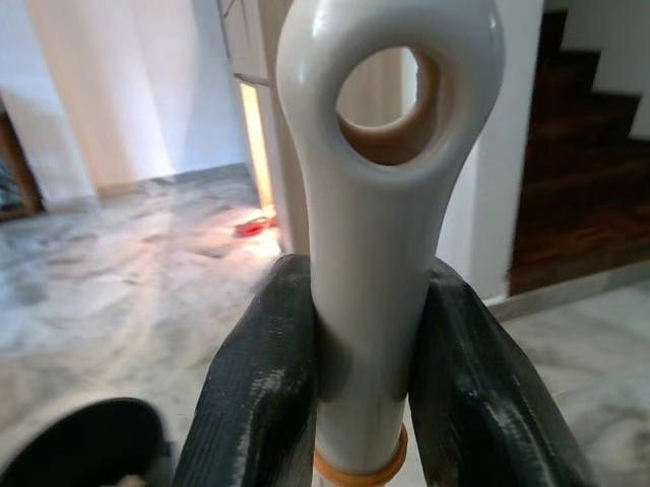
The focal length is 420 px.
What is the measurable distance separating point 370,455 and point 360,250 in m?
0.056

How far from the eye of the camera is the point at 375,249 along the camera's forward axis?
0.202ft

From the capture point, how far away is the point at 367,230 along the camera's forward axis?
0.198 ft

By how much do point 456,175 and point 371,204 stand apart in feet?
0.051

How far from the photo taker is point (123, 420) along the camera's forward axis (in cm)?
84.6

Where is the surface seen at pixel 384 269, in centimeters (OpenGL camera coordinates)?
(0.8, -0.4, -6.3)

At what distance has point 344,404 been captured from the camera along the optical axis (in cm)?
7.9

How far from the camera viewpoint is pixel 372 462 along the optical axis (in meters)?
0.095

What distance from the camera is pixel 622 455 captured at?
2.888 feet

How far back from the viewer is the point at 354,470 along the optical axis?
0.313 feet

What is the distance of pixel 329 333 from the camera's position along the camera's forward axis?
7.0 centimetres

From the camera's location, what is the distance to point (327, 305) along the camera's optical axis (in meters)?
0.068

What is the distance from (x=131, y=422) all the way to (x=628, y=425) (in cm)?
108.1

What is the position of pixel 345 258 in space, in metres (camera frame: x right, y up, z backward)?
(0.002, -0.003, -0.063)

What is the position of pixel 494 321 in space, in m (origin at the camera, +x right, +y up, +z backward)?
(0.029, -0.014, -0.073)
